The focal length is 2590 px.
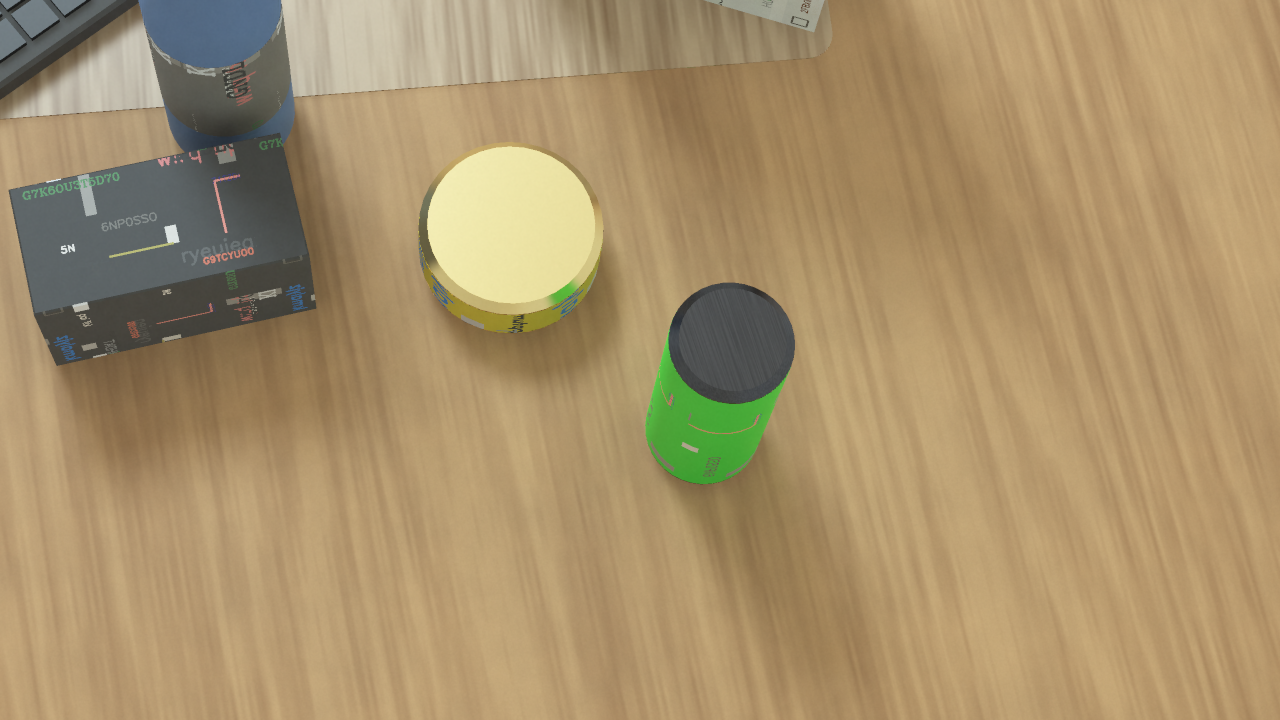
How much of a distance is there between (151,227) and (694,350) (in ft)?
0.82

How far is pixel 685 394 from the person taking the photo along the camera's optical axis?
108.3 cm

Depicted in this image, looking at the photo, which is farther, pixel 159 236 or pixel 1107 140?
pixel 1107 140

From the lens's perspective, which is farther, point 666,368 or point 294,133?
point 294,133

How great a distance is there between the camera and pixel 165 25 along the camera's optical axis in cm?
108.9

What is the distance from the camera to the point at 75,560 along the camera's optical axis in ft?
3.81

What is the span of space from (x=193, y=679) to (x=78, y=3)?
0.33 m

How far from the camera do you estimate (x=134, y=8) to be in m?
1.25

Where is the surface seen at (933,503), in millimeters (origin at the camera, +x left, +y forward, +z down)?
(-136, 1199, 66)

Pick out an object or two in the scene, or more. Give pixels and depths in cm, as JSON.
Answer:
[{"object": "box", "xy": [163, 249], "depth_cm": 113.4}]

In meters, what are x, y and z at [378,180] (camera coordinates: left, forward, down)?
(0.124, 1.228, -0.085)

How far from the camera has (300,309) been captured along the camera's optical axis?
1200mm

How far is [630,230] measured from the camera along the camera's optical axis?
1230 millimetres

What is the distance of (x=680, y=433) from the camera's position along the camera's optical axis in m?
1.13

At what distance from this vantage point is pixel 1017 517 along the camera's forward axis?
1200 millimetres

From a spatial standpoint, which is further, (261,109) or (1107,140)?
(1107,140)

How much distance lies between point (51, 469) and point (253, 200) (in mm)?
156

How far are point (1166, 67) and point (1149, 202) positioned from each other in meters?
0.07
